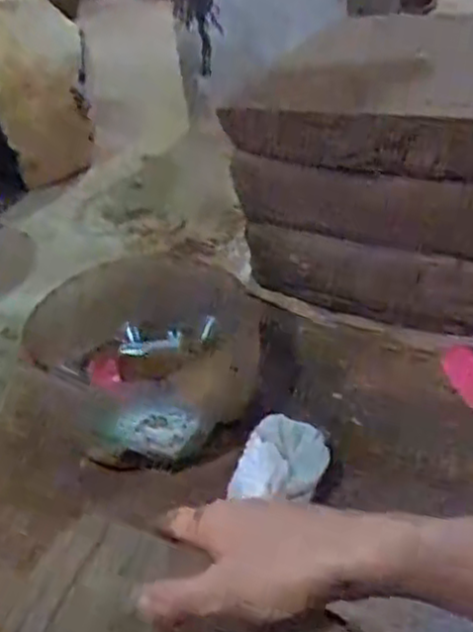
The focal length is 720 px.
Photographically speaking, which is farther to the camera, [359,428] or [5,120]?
[5,120]

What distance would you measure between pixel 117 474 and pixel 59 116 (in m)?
0.847

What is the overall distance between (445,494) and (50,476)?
1.293 feet

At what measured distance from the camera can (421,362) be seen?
33.60 inches

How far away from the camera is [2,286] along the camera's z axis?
1.222 m

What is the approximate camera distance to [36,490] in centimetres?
74.1

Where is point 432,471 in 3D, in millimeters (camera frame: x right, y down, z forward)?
(198, 156, 726)

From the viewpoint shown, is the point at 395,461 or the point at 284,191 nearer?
the point at 395,461

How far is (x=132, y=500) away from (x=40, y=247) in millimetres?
580

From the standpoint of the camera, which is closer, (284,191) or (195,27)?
(284,191)

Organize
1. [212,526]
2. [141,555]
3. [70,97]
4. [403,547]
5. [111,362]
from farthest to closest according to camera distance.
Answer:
[70,97] → [111,362] → [141,555] → [212,526] → [403,547]

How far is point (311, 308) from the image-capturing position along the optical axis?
3.040ft

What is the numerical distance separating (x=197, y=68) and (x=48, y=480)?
3.045 ft

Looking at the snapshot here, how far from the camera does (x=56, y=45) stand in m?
1.293

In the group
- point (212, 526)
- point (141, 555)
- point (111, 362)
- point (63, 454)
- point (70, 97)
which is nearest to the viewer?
point (212, 526)

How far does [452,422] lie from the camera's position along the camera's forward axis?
742 millimetres

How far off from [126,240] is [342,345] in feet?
1.477

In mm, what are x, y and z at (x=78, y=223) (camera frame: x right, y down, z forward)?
(-255, -150, 1183)

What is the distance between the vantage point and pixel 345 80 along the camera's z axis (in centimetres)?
86.9

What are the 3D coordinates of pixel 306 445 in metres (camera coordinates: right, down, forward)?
(0.066, 0.122, 0.688)

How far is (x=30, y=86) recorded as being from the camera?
133.9 centimetres

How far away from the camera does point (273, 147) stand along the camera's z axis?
0.820 m

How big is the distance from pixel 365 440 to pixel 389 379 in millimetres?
123
